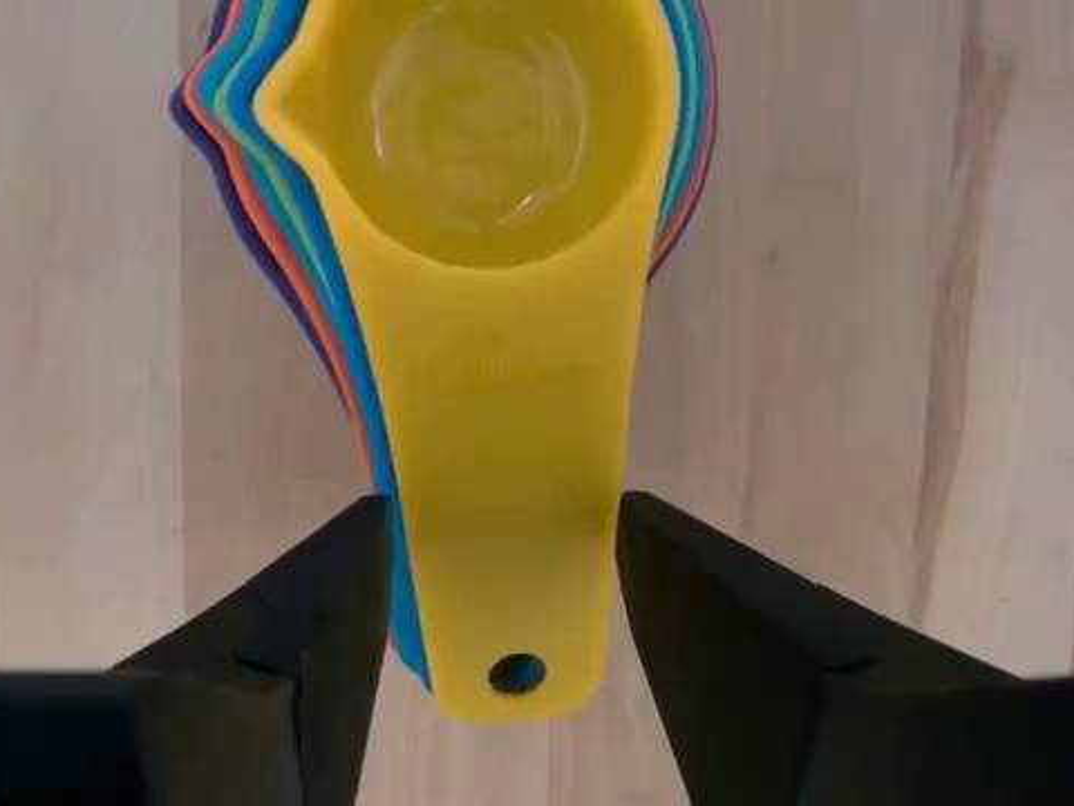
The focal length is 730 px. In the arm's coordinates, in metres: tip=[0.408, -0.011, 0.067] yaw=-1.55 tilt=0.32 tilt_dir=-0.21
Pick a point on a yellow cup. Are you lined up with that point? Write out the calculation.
Yellow cup: pixel (484, 135)
Spot straight below the gripper: (511, 536)
Offset right in the picture ≈ -0.004 m
Offset up in the picture ≈ 0.058 m
Picture right, in the arm's axes = (cos(yaw), sin(yaw)) = (cos(-1.55), sin(-1.55)) = (0.021, -1.000)
Picture up, in the arm's axes = (-sin(yaw), cos(yaw)) = (1.000, 0.021)
Move = offset right × picture right + offset up × picture up = -0.004 × (0.021, -1.000) + 0.058 × (1.000, 0.021) = (0.058, 0.005) m
Goal = tip + move = (0.408, -0.011) + (0.058, 0.005) = (0.466, -0.006) m
Distance to move = √(0.058² + 0.005²) = 0.058 m
Lined up (within 0.02 m)? 0.058 ≥ 0.02, so no
